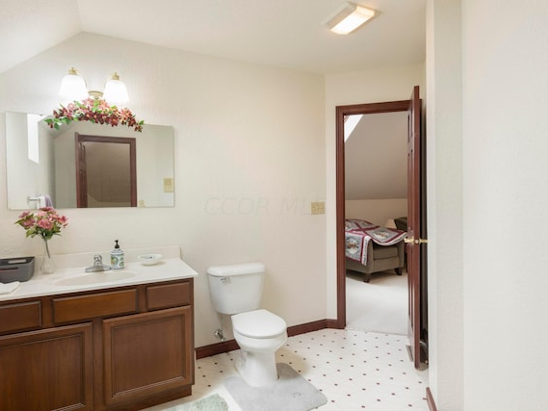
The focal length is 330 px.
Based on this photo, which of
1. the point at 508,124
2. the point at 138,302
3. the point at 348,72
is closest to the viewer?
the point at 508,124

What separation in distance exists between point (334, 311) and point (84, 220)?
7.70 ft

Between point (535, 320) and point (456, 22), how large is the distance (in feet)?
5.04

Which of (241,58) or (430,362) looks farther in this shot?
(241,58)

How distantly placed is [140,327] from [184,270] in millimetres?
421

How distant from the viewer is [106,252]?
7.55 ft

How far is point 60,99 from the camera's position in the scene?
2.17m

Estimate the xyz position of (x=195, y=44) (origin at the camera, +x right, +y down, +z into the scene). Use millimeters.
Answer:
(-599, -1218, 2504)

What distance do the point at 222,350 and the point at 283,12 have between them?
2.57 metres

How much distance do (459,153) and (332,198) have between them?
151 centimetres

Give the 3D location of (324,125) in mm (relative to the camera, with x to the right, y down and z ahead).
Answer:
(484, -775, 3239)

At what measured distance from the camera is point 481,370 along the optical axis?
1521 millimetres

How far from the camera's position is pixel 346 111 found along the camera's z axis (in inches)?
125

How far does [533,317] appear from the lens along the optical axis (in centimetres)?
105

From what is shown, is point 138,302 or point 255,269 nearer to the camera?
point 138,302

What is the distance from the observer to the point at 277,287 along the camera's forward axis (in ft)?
9.96

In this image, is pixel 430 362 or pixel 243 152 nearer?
pixel 430 362

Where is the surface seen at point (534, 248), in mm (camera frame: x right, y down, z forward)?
(809, 134, 1055)

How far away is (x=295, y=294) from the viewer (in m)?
3.12

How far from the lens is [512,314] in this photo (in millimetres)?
1187

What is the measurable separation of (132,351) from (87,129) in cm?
148

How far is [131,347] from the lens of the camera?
1924 millimetres

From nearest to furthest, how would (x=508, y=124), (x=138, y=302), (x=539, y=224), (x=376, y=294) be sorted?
(x=539, y=224)
(x=508, y=124)
(x=138, y=302)
(x=376, y=294)
